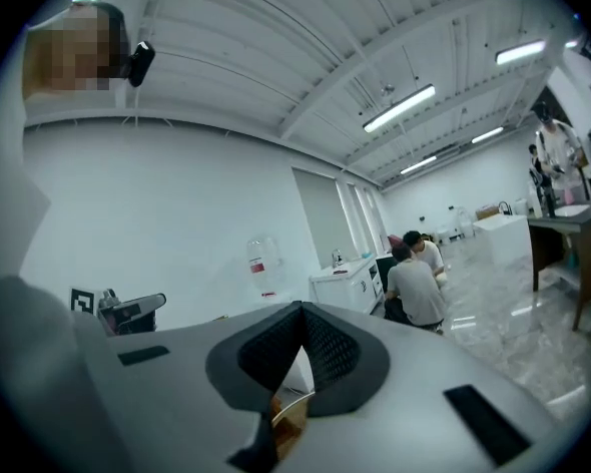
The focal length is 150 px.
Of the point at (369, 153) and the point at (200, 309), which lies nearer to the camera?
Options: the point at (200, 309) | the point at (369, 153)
the point at (200, 309)
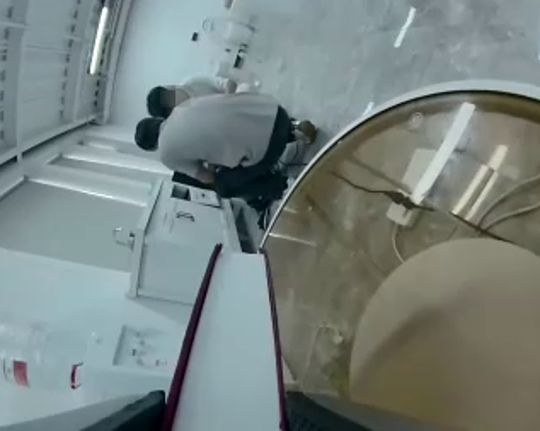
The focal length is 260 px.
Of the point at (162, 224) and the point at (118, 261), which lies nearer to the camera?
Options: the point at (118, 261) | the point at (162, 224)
the point at (162, 224)
